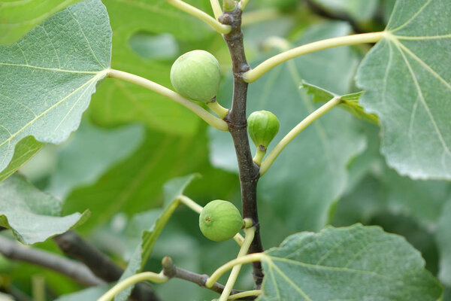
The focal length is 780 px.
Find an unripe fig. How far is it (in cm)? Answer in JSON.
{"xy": [196, 75], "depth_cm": 41.1}
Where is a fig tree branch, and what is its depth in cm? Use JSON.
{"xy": [242, 132], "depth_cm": 42.8}
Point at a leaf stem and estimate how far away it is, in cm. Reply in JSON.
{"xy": [309, 50], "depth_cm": 41.2}
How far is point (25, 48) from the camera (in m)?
0.452
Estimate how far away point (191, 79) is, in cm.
41.1
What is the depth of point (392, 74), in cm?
40.0
